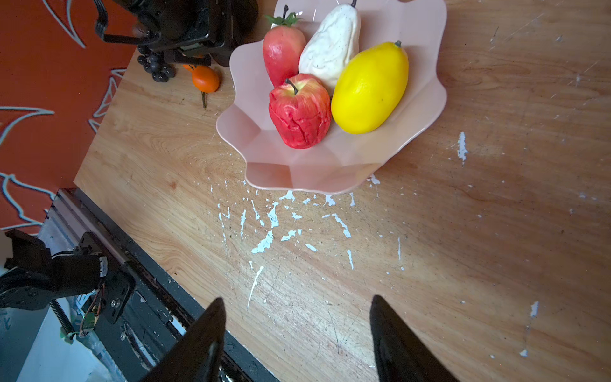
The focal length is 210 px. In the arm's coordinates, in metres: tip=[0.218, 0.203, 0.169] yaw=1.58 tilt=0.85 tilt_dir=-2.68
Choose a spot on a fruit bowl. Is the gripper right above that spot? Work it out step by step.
Fruit bowl: at (329, 167)
Going straight down, the gripper lands at: (360, 272)
Gap right in the picture ≈ -0.019 m
Gap up in the picture ≈ 0.103 m
Picture right, in the arm's axes = (cos(yaw), sin(yaw)) = (cos(1.58), sin(1.58)) = (-0.009, 1.000)
Picture up, in the arm's axes = (-sin(yaw), cos(yaw)) = (-1.000, -0.009)
Move = gap right × picture right + gap up × picture up = -0.019 × (-0.009, 1.000) + 0.103 × (-1.000, -0.009) = (-0.103, -0.020) m
Goal = tip + move = (0.218, 0.203) + (-0.103, -0.020) = (0.115, 0.183) m
Length of the move = √((-0.103)² + (-0.020)²) = 0.105 m
Lined up (within 0.02 m)? 0.105 ≥ 0.02, so no
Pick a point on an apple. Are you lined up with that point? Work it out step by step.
Apple: at (300, 101)
Going straight down, the gripper lands at: (360, 272)
Gap right in the picture ≈ -0.034 m
Gap up in the picture ≈ 0.159 m
Picture right, in the arm's axes = (cos(yaw), sin(yaw)) = (cos(1.58), sin(1.58)) = (-0.009, 1.000)
Picture up, in the arm's axes = (-sin(yaw), cos(yaw)) = (-1.000, -0.009)
Move = gap right × picture right + gap up × picture up = -0.034 × (-0.009, 1.000) + 0.159 × (-1.000, -0.009) = (-0.159, -0.035) m
Goal = tip + move = (0.218, 0.203) + (-0.159, -0.035) = (0.059, 0.168) m
Length of the move = √((-0.159)² + (-0.035)²) = 0.163 m
Lined up (within 0.02 m)? 0.163 ≥ 0.02, so no
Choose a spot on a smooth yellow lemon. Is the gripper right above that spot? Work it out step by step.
Smooth yellow lemon: at (372, 82)
Going straight down, the gripper lands at: (360, 272)
Gap right in the picture ≈ 0.037 m
Gap up in the picture ≈ 0.154 m
Picture right, in the arm's axes = (cos(yaw), sin(yaw)) = (cos(1.58), sin(1.58)) = (-0.009, 1.000)
Picture up, in the arm's axes = (-sin(yaw), cos(yaw)) = (-1.000, -0.009)
Move = gap right × picture right + gap up × picture up = 0.037 × (-0.009, 1.000) + 0.154 × (-1.000, -0.009) = (-0.154, 0.036) m
Goal = tip + move = (0.218, 0.203) + (-0.154, 0.036) = (0.064, 0.239) m
Length of the move = √((-0.154)² + 0.036²) = 0.158 m
Lined up (within 0.02 m)? 0.158 ≥ 0.02, so no
